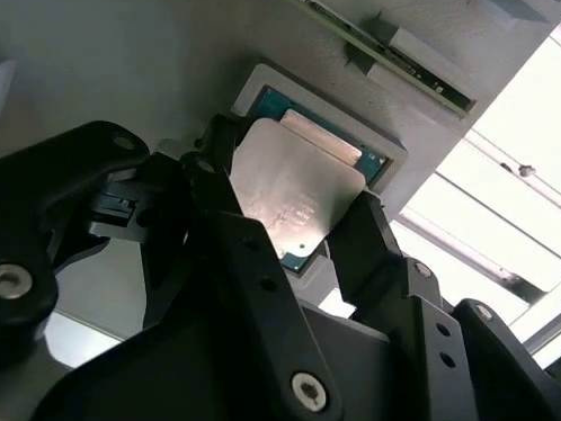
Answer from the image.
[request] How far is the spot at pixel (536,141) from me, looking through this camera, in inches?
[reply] 6.5 in.
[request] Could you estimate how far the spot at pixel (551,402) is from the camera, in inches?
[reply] 3.6 in.
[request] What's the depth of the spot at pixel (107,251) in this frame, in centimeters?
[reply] 17.5 cm.
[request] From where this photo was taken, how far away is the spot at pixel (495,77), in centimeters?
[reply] 14.6 cm.
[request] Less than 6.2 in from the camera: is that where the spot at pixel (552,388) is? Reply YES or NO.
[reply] YES.
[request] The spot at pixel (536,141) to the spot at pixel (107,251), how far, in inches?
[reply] 6.6 in.
